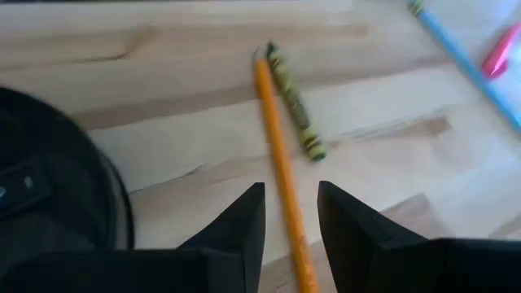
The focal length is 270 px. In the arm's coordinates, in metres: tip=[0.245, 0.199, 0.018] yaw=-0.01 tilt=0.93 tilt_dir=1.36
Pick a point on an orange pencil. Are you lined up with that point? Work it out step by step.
Orange pencil: pixel (263, 86)
Spot straight below the gripper: (265, 219)
Offset right in the picture ≈ -0.005 m
Offset up in the picture ≈ 0.089 m
Picture right, in the arm's axes = (cos(yaw), sin(yaw)) = (cos(-0.01), sin(-0.01)) = (1.000, -0.010)
Picture up, in the arm's axes = (-sin(yaw), cos(yaw)) = (0.010, 1.000)
Move = offset right × picture right + offset up × picture up = -0.005 × (1.000, -0.010) + 0.089 × (0.010, 1.000) = (-0.004, 0.089) m
Target = tip + move = (0.245, 0.199) + (-0.004, 0.089) = (0.241, 0.288) m
Distance to move = √((-0.004)² + 0.089²) = 0.089 m
Lined up (within 0.02 m)? 0.089 ≥ 0.02, so no
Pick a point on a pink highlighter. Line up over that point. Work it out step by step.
Pink highlighter: pixel (491, 69)
Spot straight below the gripper: (265, 219)
Offset right in the picture ≈ 0.243 m
Offset up in the picture ≈ 0.176 m
Picture right, in the arm's axes = (cos(yaw), sin(yaw)) = (cos(-0.01), sin(-0.01)) = (1.000, -0.010)
Picture up, in the arm's axes = (-sin(yaw), cos(yaw)) = (0.010, 1.000)
Move = offset right × picture right + offset up × picture up = 0.243 × (1.000, -0.010) + 0.176 × (0.010, 1.000) = (0.245, 0.174) m
Target = tip + move = (0.245, 0.199) + (0.245, 0.174) = (0.490, 0.373) m
Distance to move = √(0.245² + 0.174²) = 0.301 m
Lined up before moving (within 0.02 m)? 0.301 ≥ 0.02, so no
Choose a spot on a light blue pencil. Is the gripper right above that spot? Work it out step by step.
Light blue pencil: pixel (440, 36)
Spot straight below the gripper: (265, 219)
Offset right in the picture ≈ 0.202 m
Offset up in the picture ≈ 0.223 m
Picture right, in the arm's axes = (cos(yaw), sin(yaw)) = (cos(-0.01), sin(-0.01)) = (1.000, -0.010)
Picture up, in the arm's axes = (-sin(yaw), cos(yaw)) = (0.010, 1.000)
Move = offset right × picture right + offset up × picture up = 0.202 × (1.000, -0.010) + 0.223 × (0.010, 1.000) = (0.204, 0.221) m
Target = tip + move = (0.245, 0.199) + (0.204, 0.221) = (0.449, 0.420) m
Distance to move = √(0.204² + 0.221²) = 0.301 m
Lined up (within 0.02 m)? 0.301 ≥ 0.02, so no
